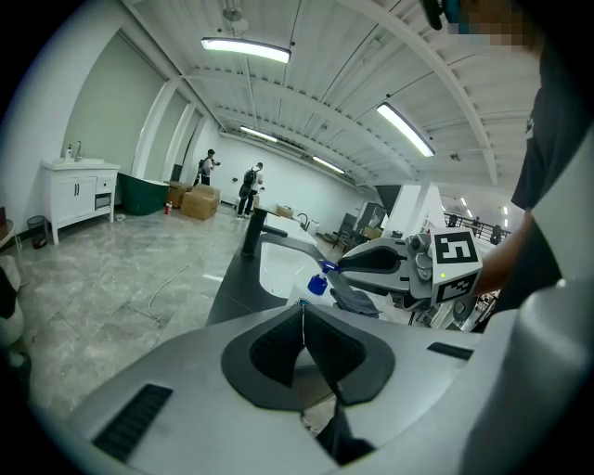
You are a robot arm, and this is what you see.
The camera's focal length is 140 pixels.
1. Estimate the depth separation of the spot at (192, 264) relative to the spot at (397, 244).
about 1.18 meters
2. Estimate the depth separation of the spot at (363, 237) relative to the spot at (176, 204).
about 1.39 meters
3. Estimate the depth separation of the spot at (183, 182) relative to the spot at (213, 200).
about 0.56 meters
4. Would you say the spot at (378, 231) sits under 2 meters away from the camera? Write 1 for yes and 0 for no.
0
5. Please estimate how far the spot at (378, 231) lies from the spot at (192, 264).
about 4.59 meters
